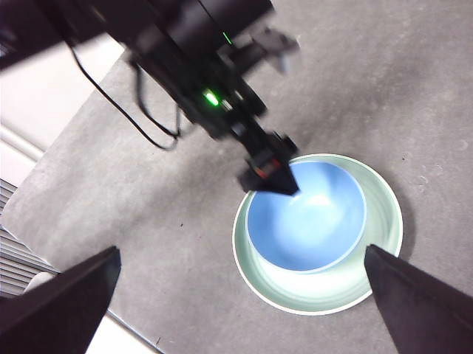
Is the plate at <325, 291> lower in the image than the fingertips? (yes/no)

yes

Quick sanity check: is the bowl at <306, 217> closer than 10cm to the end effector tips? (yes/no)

no

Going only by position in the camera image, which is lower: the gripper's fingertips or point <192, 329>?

point <192, 329>

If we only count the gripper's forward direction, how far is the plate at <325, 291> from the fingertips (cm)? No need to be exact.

20cm

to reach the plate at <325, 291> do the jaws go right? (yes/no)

yes

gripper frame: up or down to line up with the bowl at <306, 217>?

down

